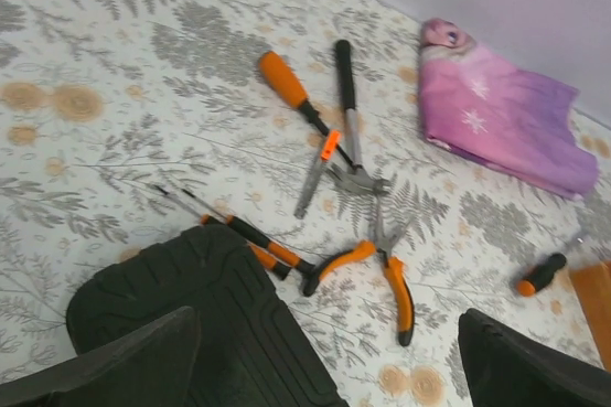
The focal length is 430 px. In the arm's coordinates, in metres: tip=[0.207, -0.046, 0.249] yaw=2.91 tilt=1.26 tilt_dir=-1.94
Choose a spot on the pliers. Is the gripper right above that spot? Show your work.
Pliers: at (386, 268)
Where the gripper would land: (231, 370)
Gap right in the image ≈ 0.162 m
Gap up in the image ≈ 0.119 m
Image right, in the arm's axes = (cos(yaw), sin(yaw)) = (cos(2.91), sin(2.91)) = (-0.973, 0.230)
Image up, in the arm's axes = (-sin(yaw), cos(yaw)) = (-0.230, -0.973)
Move = gap right · image right + gap up · image up = 0.162 · (-0.973, 0.230) + 0.119 · (-0.230, -0.973) = (-0.185, -0.079) m
Target = tip + move = (0.207, -0.046) + (-0.185, -0.079) = (0.022, -0.125) m
Distance to move = √((-0.185)² + (-0.079)²) = 0.201 m
Lined up (within 0.02 m)? 0.201 ≥ 0.02, so no
